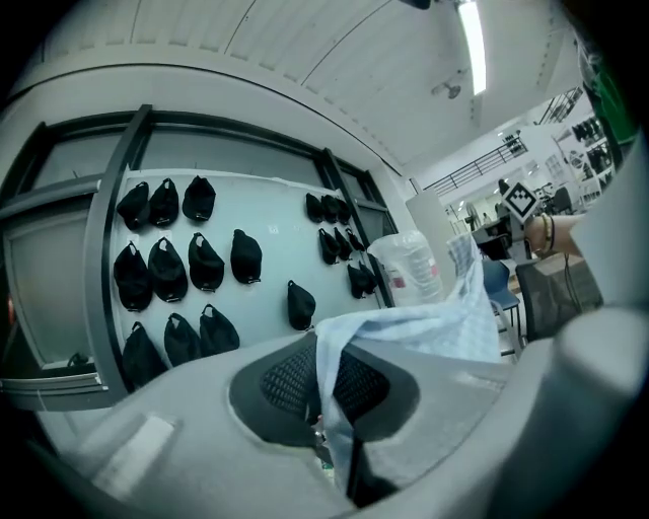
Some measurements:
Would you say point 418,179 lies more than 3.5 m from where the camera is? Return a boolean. True
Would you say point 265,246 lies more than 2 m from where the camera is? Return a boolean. False
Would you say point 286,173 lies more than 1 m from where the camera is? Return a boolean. True
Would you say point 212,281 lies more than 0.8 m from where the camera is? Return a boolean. False
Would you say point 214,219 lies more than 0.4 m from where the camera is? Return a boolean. True
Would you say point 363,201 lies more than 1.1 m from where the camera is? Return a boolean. True
